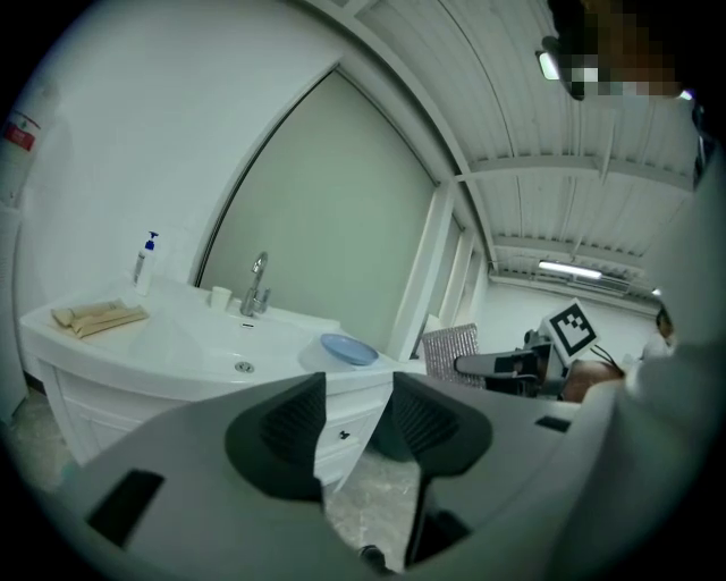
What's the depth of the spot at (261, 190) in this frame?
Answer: I'd estimate 2.3ft.
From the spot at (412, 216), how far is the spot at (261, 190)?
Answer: roughly 4.2ft
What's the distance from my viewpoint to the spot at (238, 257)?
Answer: 2.3ft.
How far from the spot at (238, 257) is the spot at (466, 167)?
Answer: About 7.3ft, straight-line.
